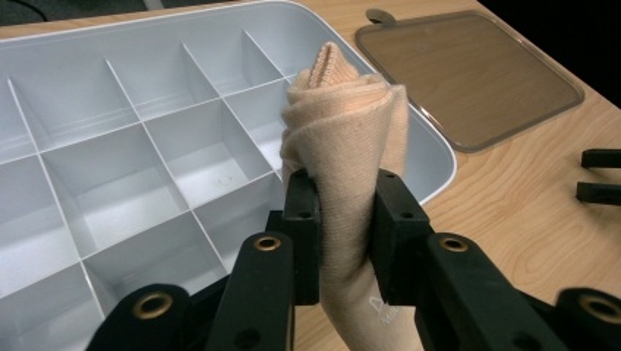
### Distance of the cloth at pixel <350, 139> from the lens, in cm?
8 cm, roughly.

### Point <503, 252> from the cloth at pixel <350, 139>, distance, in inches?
It's about 11 in.

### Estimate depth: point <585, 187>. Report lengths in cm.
Close to 34 cm.

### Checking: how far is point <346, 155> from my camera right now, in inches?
The camera is 3 in from point <346, 155>.

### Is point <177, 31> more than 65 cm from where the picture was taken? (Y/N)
N.

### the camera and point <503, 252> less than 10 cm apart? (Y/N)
N.

